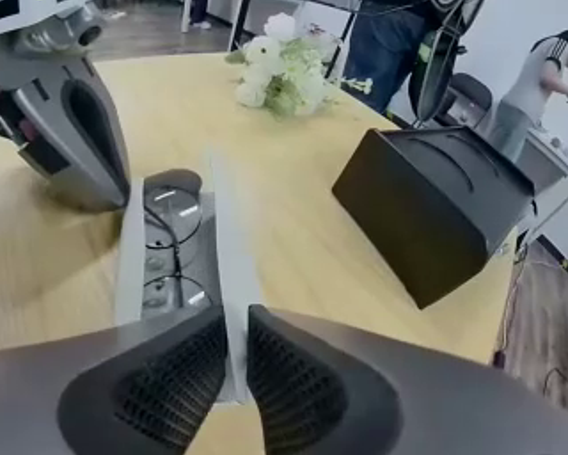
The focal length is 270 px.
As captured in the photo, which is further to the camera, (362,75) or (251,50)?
(362,75)

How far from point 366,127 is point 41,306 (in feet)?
1.55

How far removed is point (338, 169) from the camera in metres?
0.32

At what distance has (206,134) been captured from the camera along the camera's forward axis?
0.956 ft

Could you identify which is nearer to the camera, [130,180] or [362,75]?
[130,180]

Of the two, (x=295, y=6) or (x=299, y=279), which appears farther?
(x=295, y=6)

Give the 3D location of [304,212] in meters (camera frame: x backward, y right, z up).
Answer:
(-0.262, 0.020, 0.014)

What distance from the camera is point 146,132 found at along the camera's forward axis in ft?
0.85

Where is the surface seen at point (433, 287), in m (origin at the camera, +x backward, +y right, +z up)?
(-0.221, 0.125, -0.052)

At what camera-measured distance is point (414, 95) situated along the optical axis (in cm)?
112.5

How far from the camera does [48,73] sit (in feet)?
0.34

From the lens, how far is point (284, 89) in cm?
34.8

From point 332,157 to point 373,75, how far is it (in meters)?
1.12

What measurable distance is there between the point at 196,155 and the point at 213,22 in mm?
4274

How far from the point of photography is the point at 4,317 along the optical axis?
0.12m

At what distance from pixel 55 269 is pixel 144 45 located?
299.7 centimetres

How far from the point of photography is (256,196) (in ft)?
0.84

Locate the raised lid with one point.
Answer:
(224,233)
